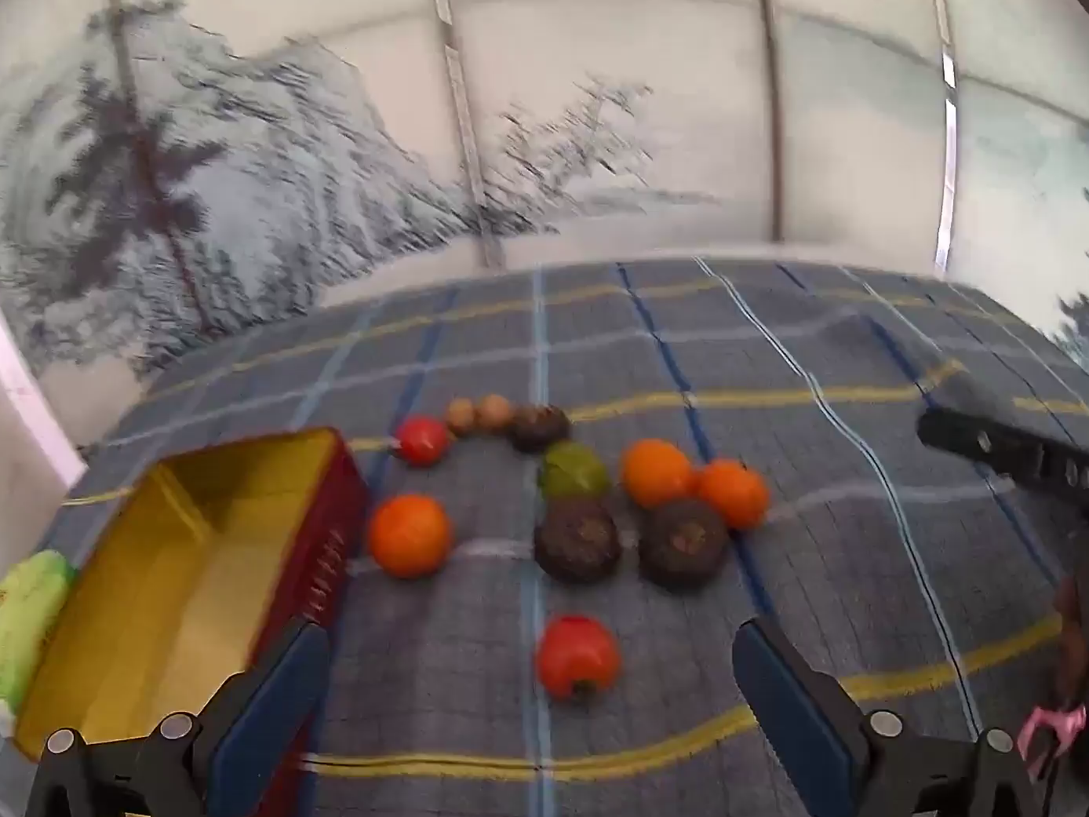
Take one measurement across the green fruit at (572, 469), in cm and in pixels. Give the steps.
Actual size ≈ 3.3 cm
Edges: (540, 471), (606, 467)
Apparent size = √((606 − 540)² + (471 − 467)²) = 66 px
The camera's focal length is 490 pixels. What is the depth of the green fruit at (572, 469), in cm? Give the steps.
Distance from the camera = focal length × actual size / apparent size = 490 × 3.3 / 66 = 24.5 cm
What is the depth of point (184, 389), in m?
0.507
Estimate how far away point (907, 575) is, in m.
0.186
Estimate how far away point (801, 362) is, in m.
0.340
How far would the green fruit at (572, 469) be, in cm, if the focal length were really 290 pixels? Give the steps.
Distance from the camera = focal length × actual size / apparent size = 290 × 3.3 / 66 = 14.5 cm
